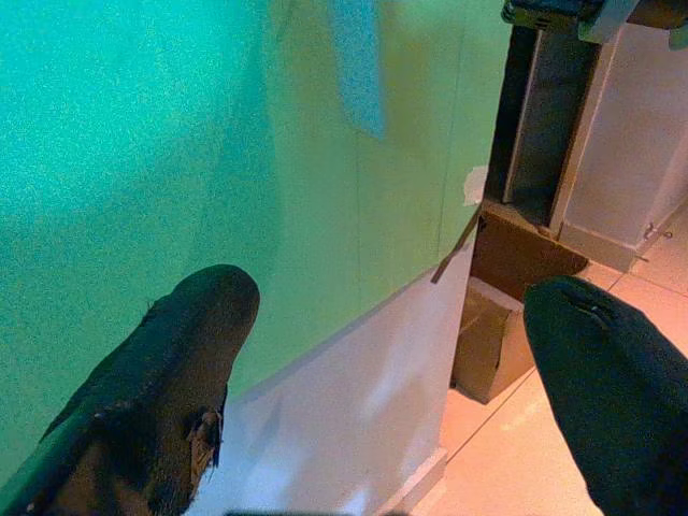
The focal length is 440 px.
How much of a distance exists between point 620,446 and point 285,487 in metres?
0.496

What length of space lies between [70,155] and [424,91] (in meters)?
0.251

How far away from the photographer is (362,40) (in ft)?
0.907

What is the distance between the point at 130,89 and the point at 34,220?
2.84 inches

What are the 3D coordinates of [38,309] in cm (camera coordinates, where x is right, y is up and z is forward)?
(-15.0, -2.5, 21.1)

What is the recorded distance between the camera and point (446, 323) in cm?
61.5

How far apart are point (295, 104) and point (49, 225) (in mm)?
144

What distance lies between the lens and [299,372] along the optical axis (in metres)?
0.399

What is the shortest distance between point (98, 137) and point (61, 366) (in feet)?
0.408

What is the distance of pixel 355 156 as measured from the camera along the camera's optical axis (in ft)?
1.042

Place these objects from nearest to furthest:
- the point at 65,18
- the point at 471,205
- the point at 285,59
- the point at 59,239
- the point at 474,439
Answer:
the point at 65,18
the point at 59,239
the point at 285,59
the point at 471,205
the point at 474,439

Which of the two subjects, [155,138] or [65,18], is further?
[155,138]

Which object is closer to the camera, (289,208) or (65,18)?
(65,18)

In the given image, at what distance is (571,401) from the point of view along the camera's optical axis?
0.258ft

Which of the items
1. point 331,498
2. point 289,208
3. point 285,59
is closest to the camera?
point 285,59

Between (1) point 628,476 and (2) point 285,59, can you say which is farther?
(2) point 285,59

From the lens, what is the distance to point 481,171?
1.560 feet

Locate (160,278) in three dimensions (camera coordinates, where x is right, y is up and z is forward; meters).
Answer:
(-0.107, -0.012, 0.250)

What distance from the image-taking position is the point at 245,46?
0.738 feet

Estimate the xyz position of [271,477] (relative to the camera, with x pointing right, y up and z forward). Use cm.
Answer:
(-8.0, -23.2, 45.9)

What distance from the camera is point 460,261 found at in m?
0.552

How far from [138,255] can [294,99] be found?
0.125 metres

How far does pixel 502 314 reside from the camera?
2.734ft
